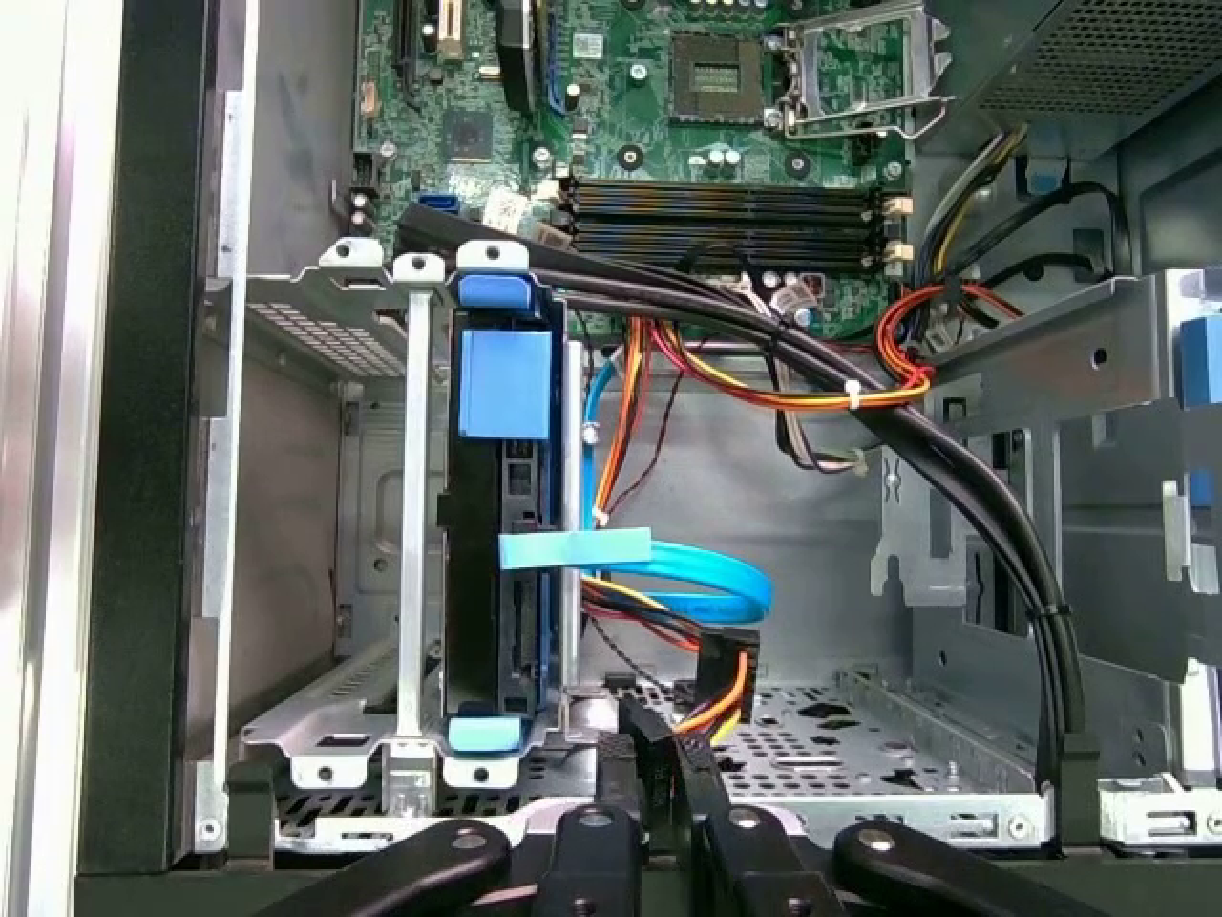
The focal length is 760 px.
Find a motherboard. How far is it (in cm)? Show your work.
Location: (625, 138)
Opposite edges: (356, 169), (905, 169)
Size in pixels = 905 - 356 = 549 px
Real size: about 24.1 cm
Depth = focal length * real size / size in pixels = 760 * 24.1 / 549 = 33.4 cm
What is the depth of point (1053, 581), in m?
0.209
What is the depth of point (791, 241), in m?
0.326
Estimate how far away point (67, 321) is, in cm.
33.4
